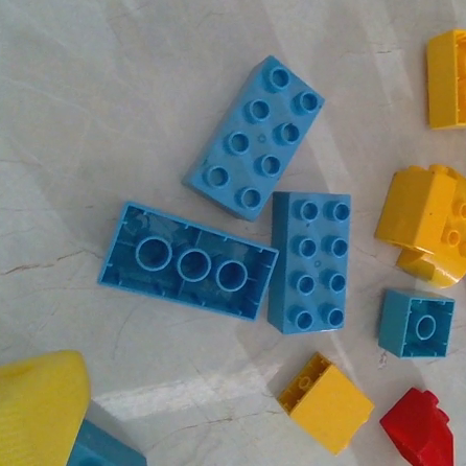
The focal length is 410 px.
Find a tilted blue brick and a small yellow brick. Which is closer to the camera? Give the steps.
Tilted blue brick: pixel (255, 136), depth ≈ 17.0 cm
Small yellow brick: pixel (326, 401), depth ≈ 19.7 cm
Depths: 17.0 < 19.7
Closer to the camera: tilted blue brick
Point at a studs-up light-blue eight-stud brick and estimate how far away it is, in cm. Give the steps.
Pixel: (310, 262)
Edge pixels: (306, 332), (312, 194)
Apparent span = sqrt((312 - 306)^2 + (332 - 194)^2) = 138 px
Real span ≈ 6.1 cm
Distance = focal length * real span / apparent span = 410 * 6.1 / 138 = 18.1 cm
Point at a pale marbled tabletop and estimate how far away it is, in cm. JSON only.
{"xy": [76, 60], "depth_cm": 15.7}
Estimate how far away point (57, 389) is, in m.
0.082
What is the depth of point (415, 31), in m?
0.221
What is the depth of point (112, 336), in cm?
16.9
